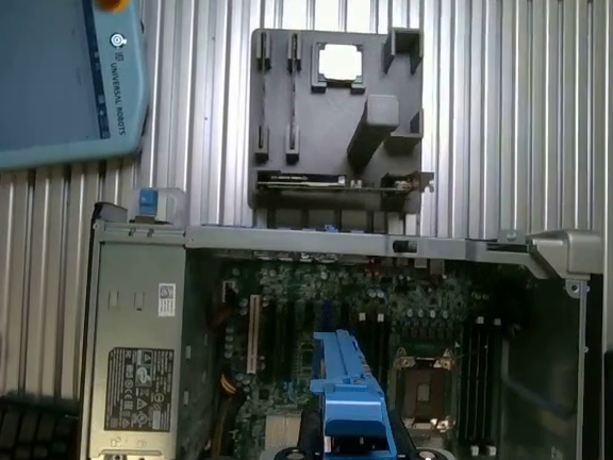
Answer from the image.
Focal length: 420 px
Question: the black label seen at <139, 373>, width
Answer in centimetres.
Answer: about 5.0 cm

